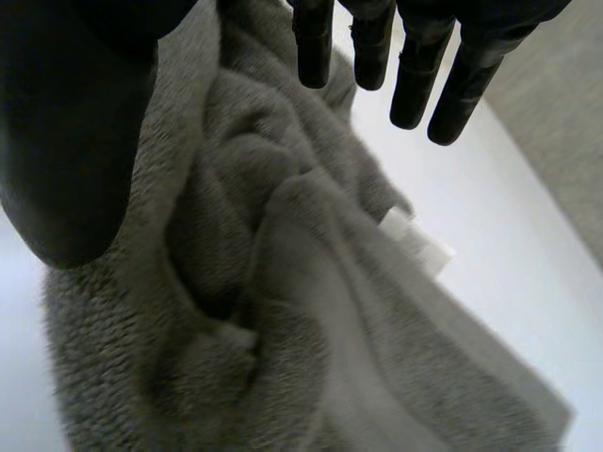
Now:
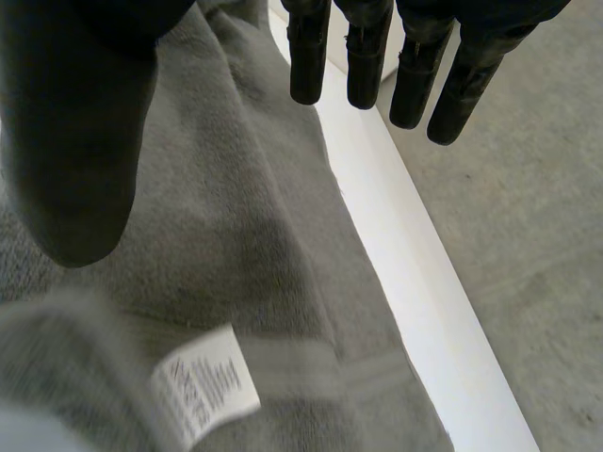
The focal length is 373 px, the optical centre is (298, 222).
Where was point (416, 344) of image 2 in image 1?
[570, 367]
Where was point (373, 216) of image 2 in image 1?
[496, 220]
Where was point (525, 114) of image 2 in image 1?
out of view
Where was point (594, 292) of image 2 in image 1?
out of view
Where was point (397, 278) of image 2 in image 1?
[534, 290]
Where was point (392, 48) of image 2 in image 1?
hidden
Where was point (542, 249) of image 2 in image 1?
out of view
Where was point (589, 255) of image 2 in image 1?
out of view
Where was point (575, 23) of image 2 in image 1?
out of view
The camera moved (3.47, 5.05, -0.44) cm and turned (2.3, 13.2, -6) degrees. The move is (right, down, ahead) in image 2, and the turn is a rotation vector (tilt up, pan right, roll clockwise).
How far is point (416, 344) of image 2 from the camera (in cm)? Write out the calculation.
In image 1: (570, 367)
Lens distortion: small
Corrected for the turn = (570, 367) rotated by (-2.3, -13.2, 6) degrees = (444, 387)
Shift in y = 387 − 344 = 43 px
Pixels from centre = 387 − 222 = 165 px
Depth = (focal length × move down − pixels from centre × move ahead) / shift = (373 × 5.05 − 165 × (-0.44)) / 43 = (1883.65 − (-72.6)) / 43 = 1956.25 / 43 = 45.5 cm
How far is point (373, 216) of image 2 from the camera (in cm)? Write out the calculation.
In image 1: (496, 220)
Lens distortion: small
Corrected for the turn = (496, 220) rotated by (-2.3, -13.2, 6) degrees = (395, 249)
Shift in y = 249 − 216 = 33 px
Pixels from centre = 249 − 222 = 27 px
Depth = (focal length × move down − pixels from centre × move ahead) / shift = (373 × 5.05 − 27 × (-0.44)) / 33 = (1883.65 − (-11.88)) / 33 = 1895.53 / 33 = 57.4 cm
